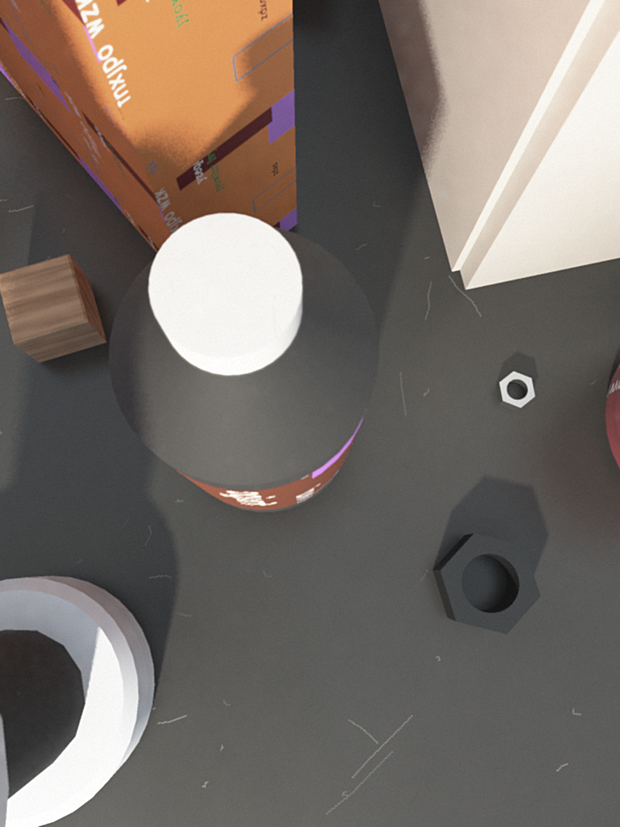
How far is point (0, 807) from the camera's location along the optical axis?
5.87 inches

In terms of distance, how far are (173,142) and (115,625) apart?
0.155m

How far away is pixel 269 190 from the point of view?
26.8cm

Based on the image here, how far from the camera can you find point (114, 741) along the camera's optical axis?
0.241 metres

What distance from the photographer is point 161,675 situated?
0.913 feet

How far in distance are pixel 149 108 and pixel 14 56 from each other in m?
0.113

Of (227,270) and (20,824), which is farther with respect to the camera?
(20,824)

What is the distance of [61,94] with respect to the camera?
0.762ft

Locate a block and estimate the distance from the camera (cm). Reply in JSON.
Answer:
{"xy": [51, 308], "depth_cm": 27.6}

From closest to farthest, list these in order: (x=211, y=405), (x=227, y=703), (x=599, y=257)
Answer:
(x=211, y=405), (x=227, y=703), (x=599, y=257)

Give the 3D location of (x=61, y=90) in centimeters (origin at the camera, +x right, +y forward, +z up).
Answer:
(-7.5, 22.6, 9.8)

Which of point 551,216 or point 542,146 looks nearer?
point 542,146

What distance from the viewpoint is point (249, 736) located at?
0.900ft

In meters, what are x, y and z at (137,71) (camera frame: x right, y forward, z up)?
(-0.039, 0.169, 0.078)

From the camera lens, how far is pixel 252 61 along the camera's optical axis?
7.76 inches

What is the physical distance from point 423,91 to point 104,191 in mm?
136

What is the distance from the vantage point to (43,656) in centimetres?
22.5

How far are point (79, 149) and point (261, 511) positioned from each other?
15.6 cm
